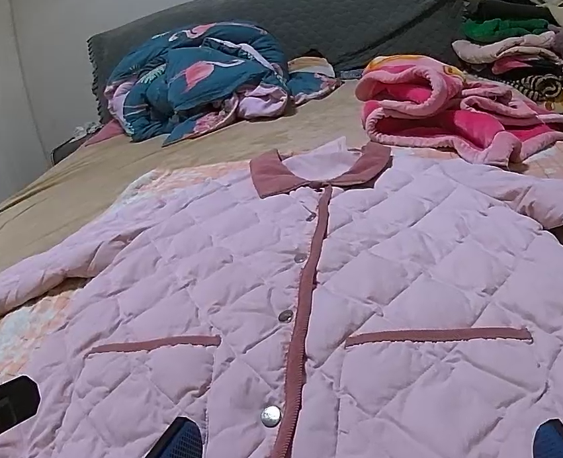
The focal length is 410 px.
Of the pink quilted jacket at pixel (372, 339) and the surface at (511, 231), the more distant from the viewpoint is the surface at (511, 231).
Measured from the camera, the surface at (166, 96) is 1459 millimetres away.
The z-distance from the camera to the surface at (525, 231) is 370 millimetres.
